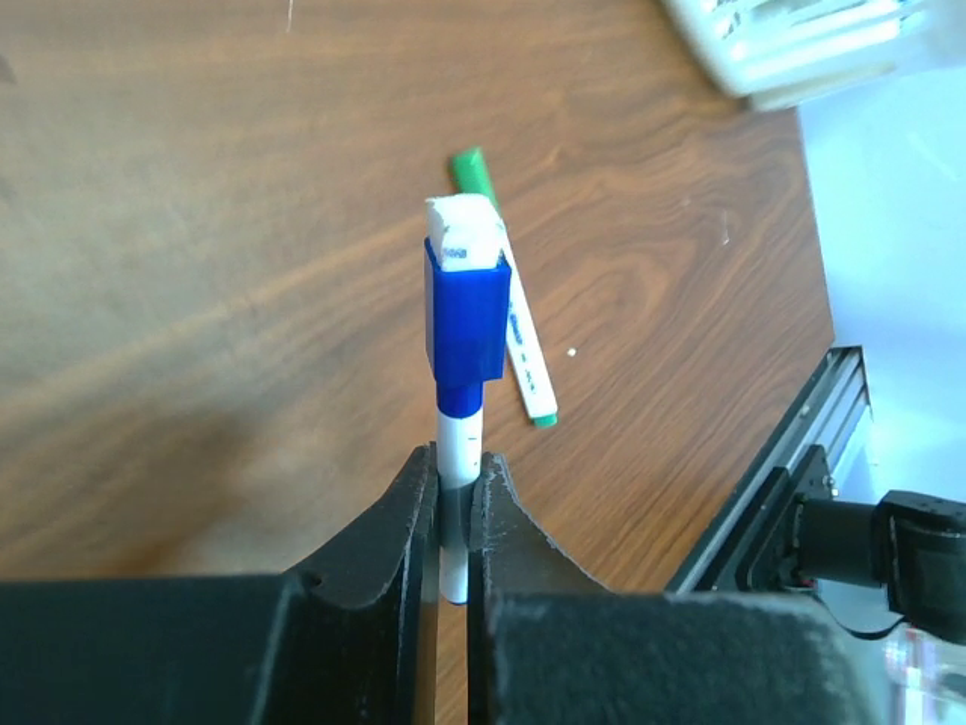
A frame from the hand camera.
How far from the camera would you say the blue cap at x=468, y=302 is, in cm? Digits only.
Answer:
9.1
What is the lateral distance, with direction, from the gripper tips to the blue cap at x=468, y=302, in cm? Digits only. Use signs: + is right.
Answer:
0.4
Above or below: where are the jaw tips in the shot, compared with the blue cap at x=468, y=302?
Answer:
below
